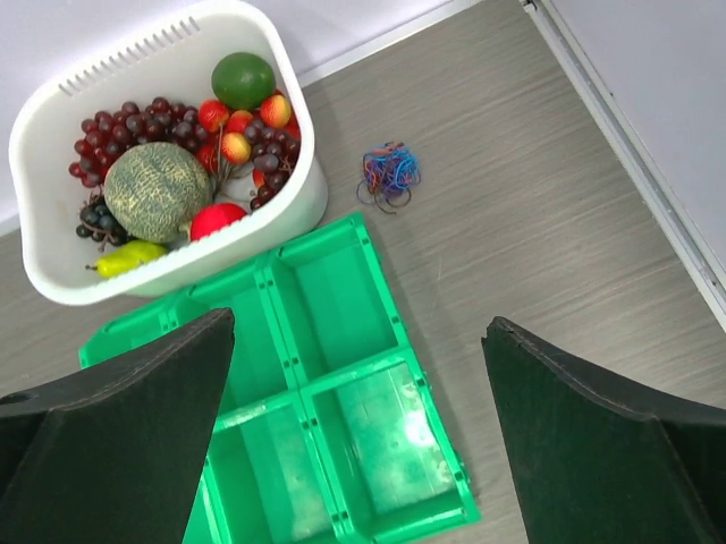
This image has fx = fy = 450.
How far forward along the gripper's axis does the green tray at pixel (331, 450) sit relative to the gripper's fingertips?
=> 2.3 in
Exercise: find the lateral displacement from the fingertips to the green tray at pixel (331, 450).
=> left: 1.2 in
